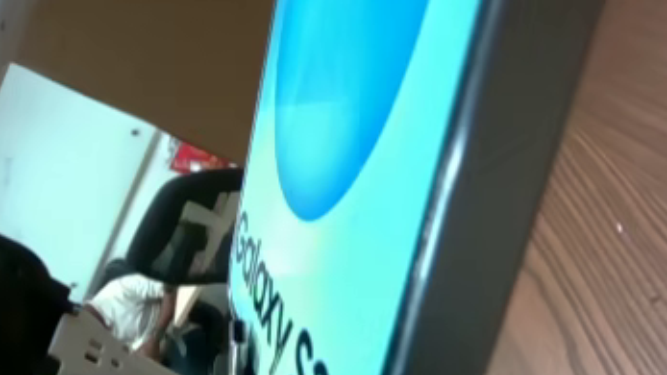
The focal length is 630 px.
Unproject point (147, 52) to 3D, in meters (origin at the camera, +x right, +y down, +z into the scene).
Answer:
(-0.226, -0.163, 0.738)

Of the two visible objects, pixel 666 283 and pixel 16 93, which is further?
pixel 16 93

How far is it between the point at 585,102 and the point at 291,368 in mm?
560

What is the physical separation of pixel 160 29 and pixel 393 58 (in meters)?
0.73

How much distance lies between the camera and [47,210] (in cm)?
255.7

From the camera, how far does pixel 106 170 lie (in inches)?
100.49

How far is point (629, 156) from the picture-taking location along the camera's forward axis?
0.51 metres

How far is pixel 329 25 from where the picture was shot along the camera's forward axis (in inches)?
2.81

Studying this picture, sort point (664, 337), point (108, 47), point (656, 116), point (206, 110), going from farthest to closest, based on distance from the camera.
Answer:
1. point (206, 110)
2. point (108, 47)
3. point (656, 116)
4. point (664, 337)

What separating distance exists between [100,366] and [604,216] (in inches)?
14.99

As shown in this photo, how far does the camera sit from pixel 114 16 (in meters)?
0.71

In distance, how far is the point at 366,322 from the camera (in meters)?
0.05

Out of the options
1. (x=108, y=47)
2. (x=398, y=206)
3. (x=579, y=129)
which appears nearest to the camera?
(x=398, y=206)

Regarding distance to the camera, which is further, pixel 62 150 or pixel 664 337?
pixel 62 150

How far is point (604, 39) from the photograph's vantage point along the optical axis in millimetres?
587

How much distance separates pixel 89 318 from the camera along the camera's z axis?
1.081 ft

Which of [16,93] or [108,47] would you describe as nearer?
[108,47]

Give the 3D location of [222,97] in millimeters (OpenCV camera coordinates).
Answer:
(-141, -112, 774)

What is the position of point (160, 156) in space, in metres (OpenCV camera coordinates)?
(-0.735, -0.131, 2.577)

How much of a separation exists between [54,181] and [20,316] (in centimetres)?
246.2

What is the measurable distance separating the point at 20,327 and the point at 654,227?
40.9 centimetres

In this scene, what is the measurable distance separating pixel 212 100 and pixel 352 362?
0.75 metres

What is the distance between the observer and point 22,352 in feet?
0.92
